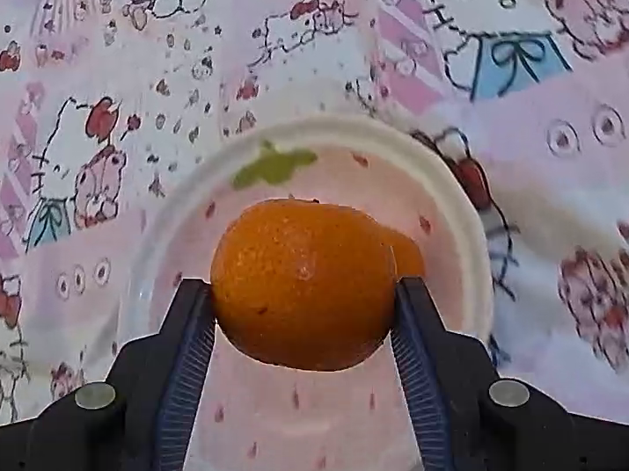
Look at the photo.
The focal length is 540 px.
If I'm looking through this camera, how far away is the orange at pixel column 302, row 275?
A. 7.1 cm
B. 26.5 cm
C. 17.1 cm
D. 11.0 cm
-> D.
How far should the jaws open to grab the orange at pixel column 302, row 275?
A. 4.0 cm
B. 1.4 cm
C. 2.3 cm
-> A.
